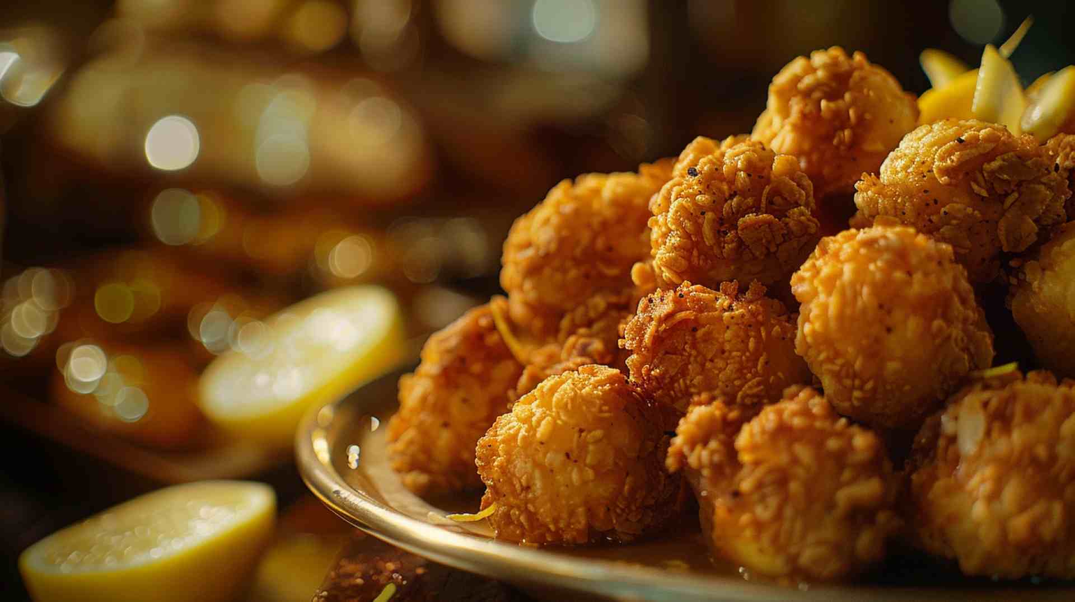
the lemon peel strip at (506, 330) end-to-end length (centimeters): 1.5
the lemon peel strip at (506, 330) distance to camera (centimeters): 31.2
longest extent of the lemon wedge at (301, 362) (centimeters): 7.0
